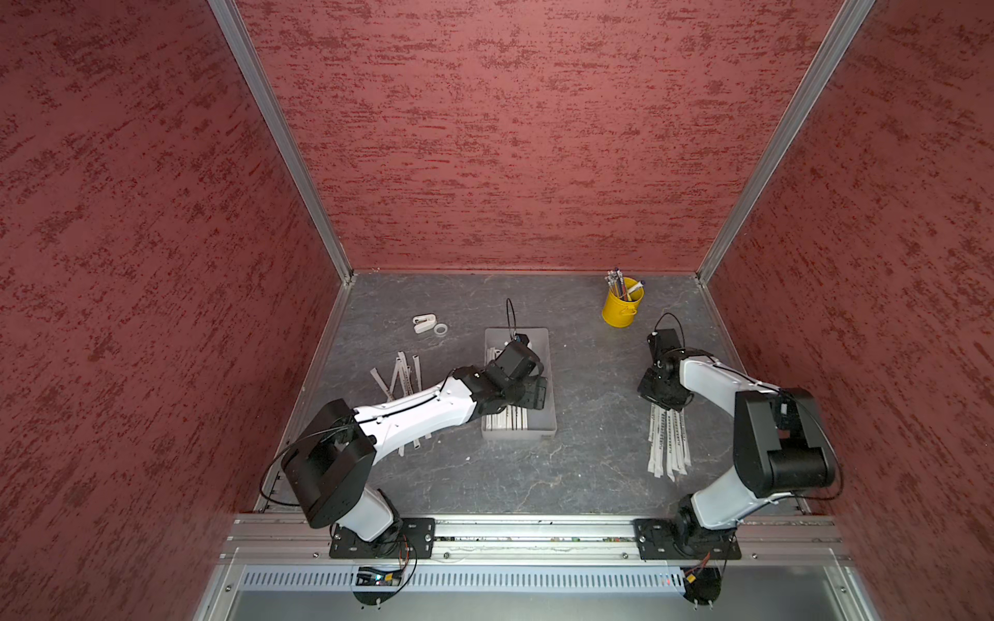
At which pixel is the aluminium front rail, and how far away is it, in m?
(770, 536), 0.774 m
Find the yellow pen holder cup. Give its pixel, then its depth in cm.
(619, 312), 104.5 cm
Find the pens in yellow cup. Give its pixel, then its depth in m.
(614, 277), 0.976 m
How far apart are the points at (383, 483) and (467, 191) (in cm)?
75.3
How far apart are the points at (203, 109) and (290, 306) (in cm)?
46.1
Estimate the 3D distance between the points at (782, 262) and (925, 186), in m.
0.33
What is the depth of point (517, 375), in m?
0.67
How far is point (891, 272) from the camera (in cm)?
66.4
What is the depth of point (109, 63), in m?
0.53
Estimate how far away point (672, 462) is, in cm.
85.5
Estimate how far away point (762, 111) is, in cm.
87.6
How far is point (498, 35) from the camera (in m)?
0.75
